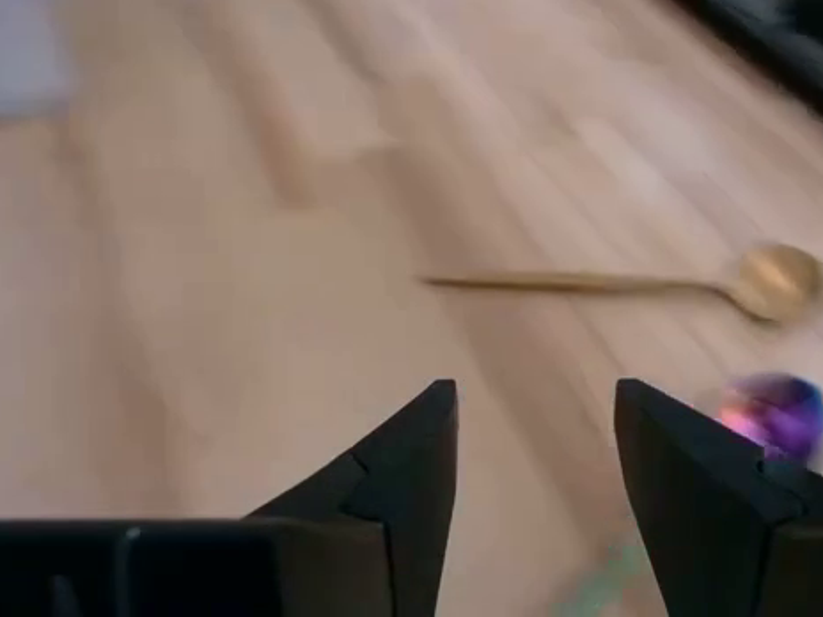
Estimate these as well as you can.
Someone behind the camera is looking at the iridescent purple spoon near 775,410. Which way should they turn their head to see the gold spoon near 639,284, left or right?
left
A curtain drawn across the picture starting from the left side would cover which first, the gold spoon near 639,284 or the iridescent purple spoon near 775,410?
the gold spoon
